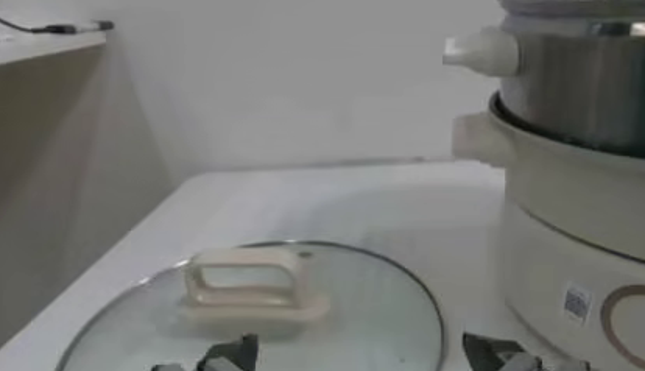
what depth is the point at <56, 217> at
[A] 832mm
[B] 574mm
[A]
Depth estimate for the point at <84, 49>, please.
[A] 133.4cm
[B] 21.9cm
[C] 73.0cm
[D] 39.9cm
[C]
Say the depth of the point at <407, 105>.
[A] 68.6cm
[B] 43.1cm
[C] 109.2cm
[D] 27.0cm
[A]
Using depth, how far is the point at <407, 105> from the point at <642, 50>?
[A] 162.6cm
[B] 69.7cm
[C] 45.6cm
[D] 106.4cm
[C]
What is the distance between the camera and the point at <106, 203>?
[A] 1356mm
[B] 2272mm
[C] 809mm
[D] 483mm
[C]
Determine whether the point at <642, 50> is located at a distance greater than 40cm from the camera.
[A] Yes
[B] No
[B]
